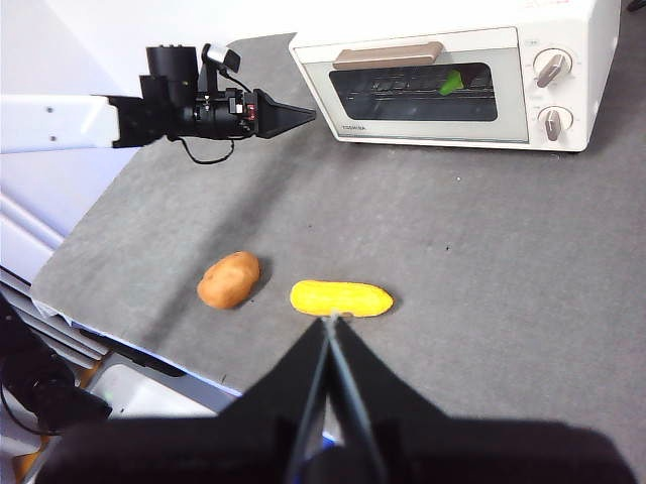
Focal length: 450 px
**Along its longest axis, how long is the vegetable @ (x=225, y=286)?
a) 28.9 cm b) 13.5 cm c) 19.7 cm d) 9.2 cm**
d)

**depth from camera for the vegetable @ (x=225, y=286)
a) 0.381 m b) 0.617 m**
b)

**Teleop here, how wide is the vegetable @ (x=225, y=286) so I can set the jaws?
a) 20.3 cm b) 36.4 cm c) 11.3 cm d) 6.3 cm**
d)

